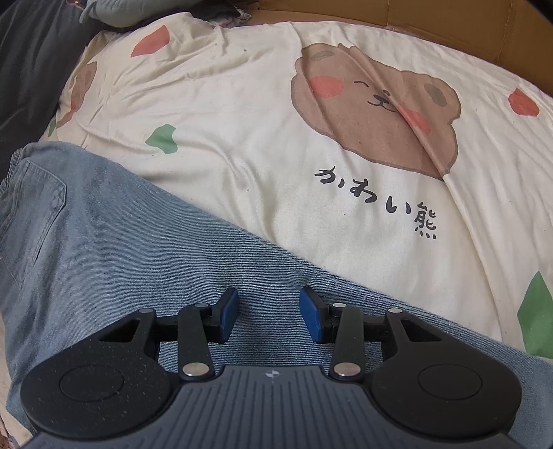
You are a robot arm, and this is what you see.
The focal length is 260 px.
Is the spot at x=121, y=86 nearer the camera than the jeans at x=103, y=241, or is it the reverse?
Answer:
The jeans at x=103, y=241 is closest.
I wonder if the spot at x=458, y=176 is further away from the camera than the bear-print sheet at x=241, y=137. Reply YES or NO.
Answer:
NO.
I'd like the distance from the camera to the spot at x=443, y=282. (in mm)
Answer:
143 millimeters, roughly.
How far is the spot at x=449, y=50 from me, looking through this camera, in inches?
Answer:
About 9.6 inches.
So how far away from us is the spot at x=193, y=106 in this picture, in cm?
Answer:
It's 25.1 centimeters away.
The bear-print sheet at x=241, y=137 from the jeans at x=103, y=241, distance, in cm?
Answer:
I'd say 15.8 centimeters.
